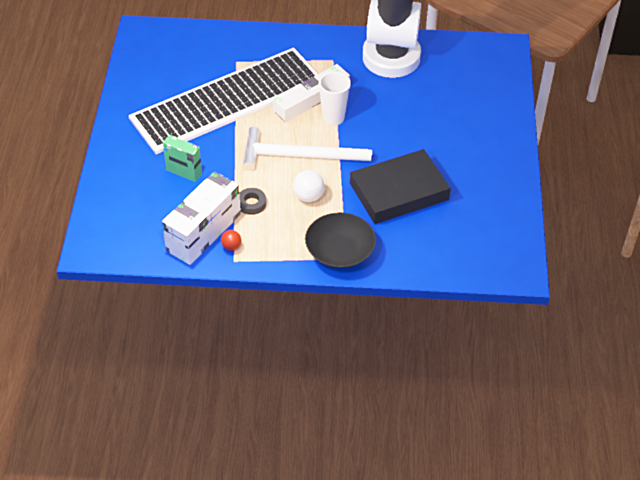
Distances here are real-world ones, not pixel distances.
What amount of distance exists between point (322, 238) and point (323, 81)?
38.9 centimetres

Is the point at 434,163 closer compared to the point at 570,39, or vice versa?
the point at 434,163

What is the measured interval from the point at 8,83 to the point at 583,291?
6.163 feet

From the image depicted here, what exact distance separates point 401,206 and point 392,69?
1.392 feet

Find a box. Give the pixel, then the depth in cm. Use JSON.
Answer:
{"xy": [399, 186], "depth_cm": 254.0}

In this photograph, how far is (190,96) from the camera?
273.8 centimetres

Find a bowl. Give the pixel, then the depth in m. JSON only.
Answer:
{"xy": [340, 239], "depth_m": 2.489}

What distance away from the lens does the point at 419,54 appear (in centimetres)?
281.6

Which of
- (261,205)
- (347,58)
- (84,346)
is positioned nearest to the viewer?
(261,205)

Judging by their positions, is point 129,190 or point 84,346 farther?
point 84,346

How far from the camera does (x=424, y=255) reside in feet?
8.105

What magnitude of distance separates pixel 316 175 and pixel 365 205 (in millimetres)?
121

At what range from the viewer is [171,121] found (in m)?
2.686

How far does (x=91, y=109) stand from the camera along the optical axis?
3715 millimetres

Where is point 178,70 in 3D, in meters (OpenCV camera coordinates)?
(-0.331, -0.397, 2.820)

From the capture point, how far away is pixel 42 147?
3609mm

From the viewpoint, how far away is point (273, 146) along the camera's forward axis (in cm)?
262.8

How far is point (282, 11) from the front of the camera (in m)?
4.021

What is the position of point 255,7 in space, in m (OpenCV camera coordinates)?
(-0.216, -0.778, 4.033)
